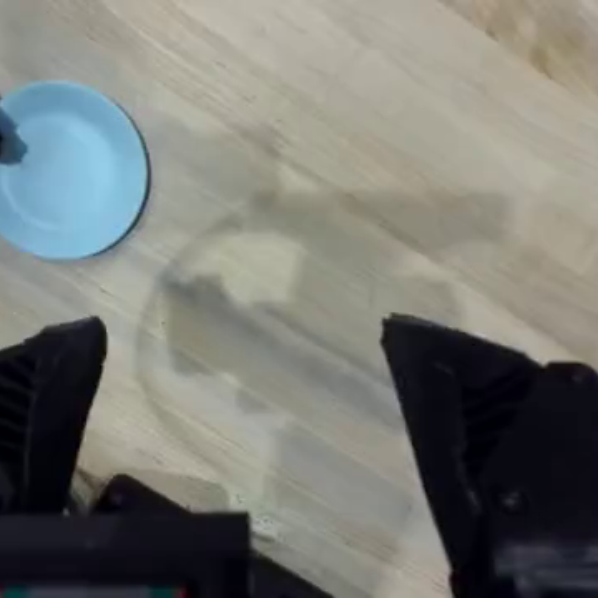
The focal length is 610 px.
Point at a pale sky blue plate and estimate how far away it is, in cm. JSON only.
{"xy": [60, 200], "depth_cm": 40.0}
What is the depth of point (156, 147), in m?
0.40
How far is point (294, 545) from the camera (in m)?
0.44
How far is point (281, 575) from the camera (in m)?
0.44
